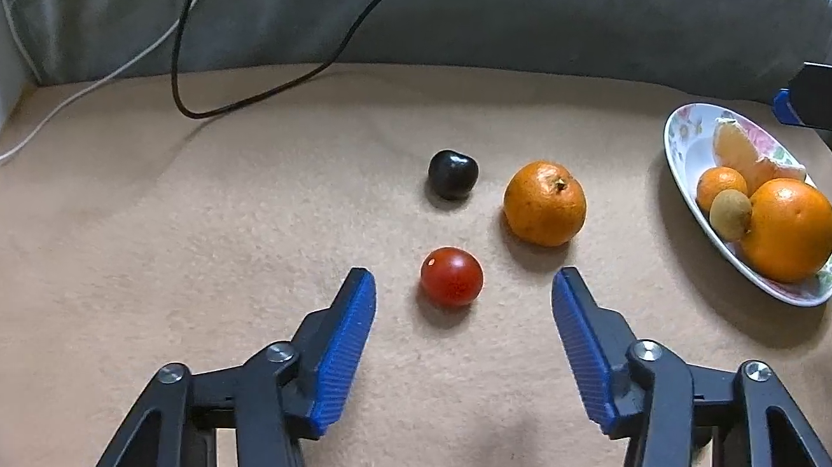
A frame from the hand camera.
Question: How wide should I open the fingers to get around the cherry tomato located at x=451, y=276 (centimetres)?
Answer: Approx. 2.6 centimetres

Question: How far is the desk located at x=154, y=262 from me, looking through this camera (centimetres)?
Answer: Approx. 13.4 centimetres

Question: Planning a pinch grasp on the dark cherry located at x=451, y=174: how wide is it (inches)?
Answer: Approx. 1.0 inches

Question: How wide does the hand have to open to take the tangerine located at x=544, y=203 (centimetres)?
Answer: Approx. 4.0 centimetres

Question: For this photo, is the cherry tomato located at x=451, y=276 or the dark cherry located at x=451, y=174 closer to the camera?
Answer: The cherry tomato

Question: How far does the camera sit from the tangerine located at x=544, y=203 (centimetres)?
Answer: Approx. 17.1 centimetres

